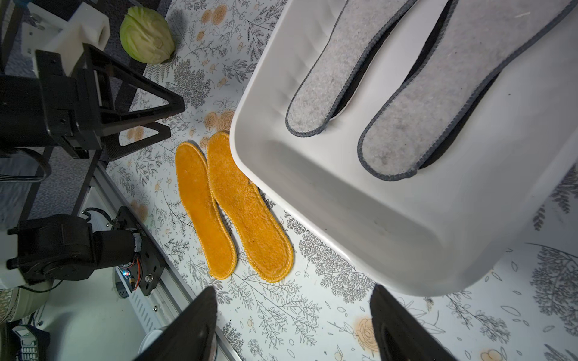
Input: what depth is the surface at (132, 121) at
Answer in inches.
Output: 7.2 in
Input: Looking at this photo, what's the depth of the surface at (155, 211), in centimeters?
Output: 40.2 cm
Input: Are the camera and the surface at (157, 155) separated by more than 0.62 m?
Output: No
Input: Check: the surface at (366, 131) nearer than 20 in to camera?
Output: Yes
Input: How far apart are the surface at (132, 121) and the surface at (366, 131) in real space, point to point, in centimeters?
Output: 22.2 cm
